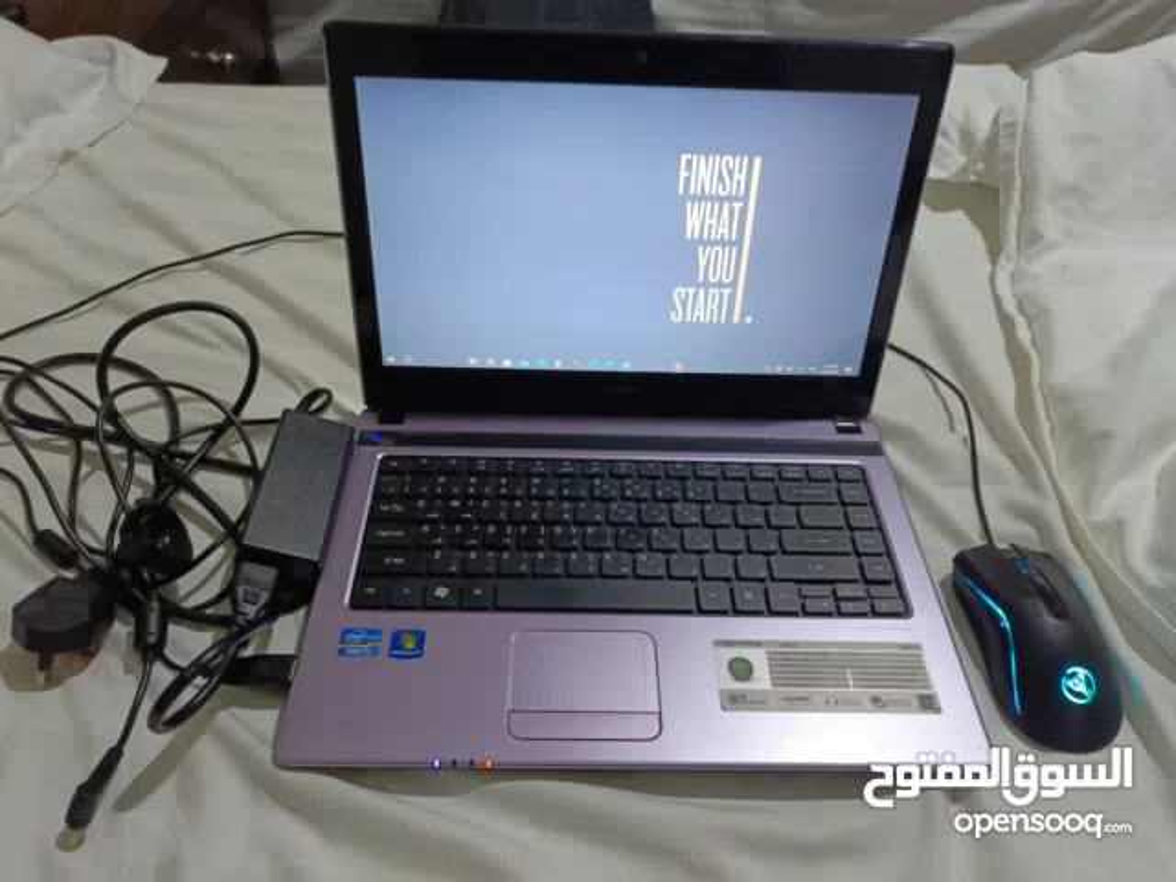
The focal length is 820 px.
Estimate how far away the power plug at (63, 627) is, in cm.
44.0
